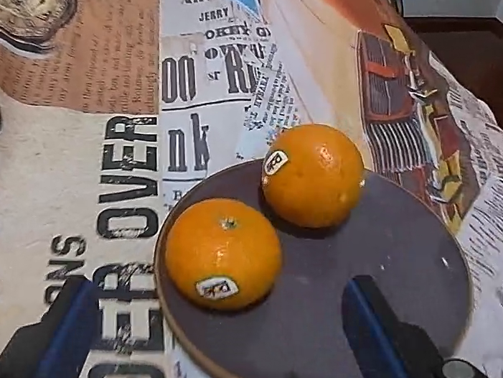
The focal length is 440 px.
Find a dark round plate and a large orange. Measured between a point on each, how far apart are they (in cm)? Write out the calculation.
Dark round plate: pixel (283, 349), depth ≈ 22.4 cm
Large orange: pixel (222, 249), depth ≈ 22.1 cm
Difference across the image ≈ 6.6 cm
Depth difference = 22.4 − 22.1 = 0.3 cm
Straight-line distance = √(difference across the image² + depth difference²) = √(6.6² + 0.3²) = 6.6 cm
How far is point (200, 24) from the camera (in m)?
0.438
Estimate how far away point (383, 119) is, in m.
0.380
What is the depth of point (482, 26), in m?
1.869
